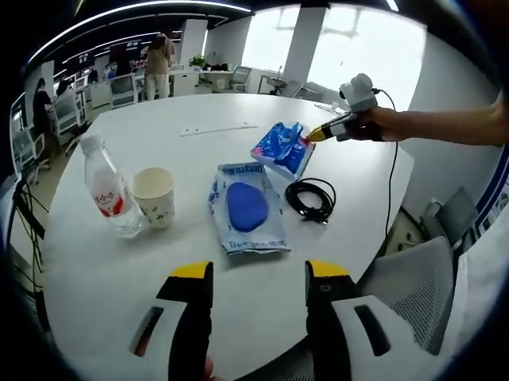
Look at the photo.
[request] Want the paper cup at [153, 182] closer to the image centre? Push it from which side, right or left?
[reply] Left.
[request] The blue tissue pack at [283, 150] is not as close as the paper cup to which side edge of the photo, right or left?
[reply] Left.
[request] Sweeping a ruler's edge bottom-to-top across the picture, which object does it meet first, the blue tissue pack or the blue-and-white pouch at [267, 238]?
[reply] The blue-and-white pouch.
